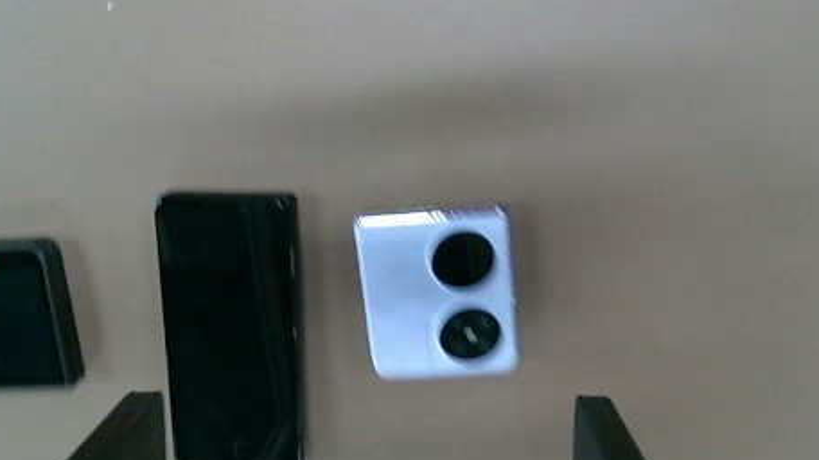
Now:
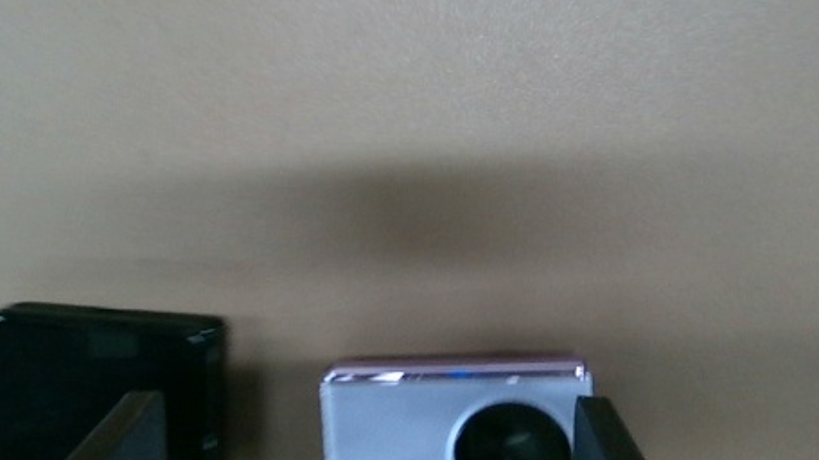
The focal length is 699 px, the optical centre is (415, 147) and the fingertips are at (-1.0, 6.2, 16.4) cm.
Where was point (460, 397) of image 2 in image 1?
[435, 225]
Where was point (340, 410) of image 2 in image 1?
[363, 239]
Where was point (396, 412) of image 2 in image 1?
[397, 238]
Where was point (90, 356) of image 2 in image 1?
[219, 217]
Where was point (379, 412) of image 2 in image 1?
[387, 239]
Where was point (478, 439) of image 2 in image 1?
[444, 250]
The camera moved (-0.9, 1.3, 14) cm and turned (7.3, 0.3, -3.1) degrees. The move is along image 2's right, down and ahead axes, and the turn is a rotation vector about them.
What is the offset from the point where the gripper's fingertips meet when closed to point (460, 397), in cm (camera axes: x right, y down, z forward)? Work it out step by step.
In image 1: (435, 225)
Lens distortion: small
Corrected for the turn = (435, 225) rotated by (-7.3, -0.3, 3.1) degrees = (425, 318)
Disparity in y = 318 - 397 = -79 px
Pixels from centre = 318 - 147 = 171 px
Depth = (focal length · move down - pixels from centre · move ahead) / disparity = (699 · 1.3 - 171 · 14) / (-79) = (908.7 - 2394) / (-79) = -1485.3 / (-79) = 18.8 cm
Right of the camera = (x - centre x) · depth / focal length = (460 - 415) · 18.8 / 699 = 1.2 cm
Down from the camera = (y - centre y) · depth / focal length = (397 - 147) · 18.8 / 699 = 6.7 cm
Offset = (right, down, depth) - fingertips = (1.2, 6.7, 18.8) - (-1.0, 6.2, 16.4) = (2.2, 0.5, 2.4) cm
Between the fingers? no
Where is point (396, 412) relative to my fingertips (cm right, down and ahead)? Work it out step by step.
In image 1: (397, 238)
Lens distortion: small
Corrected for the turn = (397, 238) rotated by (-7.3, -0.3, 3.1) degrees = (385, 329)
Disparity in y = 329 - 412 = -83 px
Pixels from centre = 329 - 147 = 182 px
Depth = (focal length · move down - pixels from centre · move ahead) / disparity = (699 · 1.3 - 182 · 14) / (-83) = (908.7 - 2548) / (-83) = -1639.3 / (-83) = 19.8 cm
Right of the camera = (x - centre x) · depth / focal length = (396 - 415) · 19.8 / 699 = -0.5 cm
Down from the camera = (y - centre y) · depth / focal length = (412 - 147) · 19.8 / 699 = 7.5 cm
Offset = (right, down, depth) - fingertips = (-0.5, 7.5, 19.8) - (-1.0, 6.2, 16.4) = (0.5, 1.3, 3.4) cm
Between the fingers? no
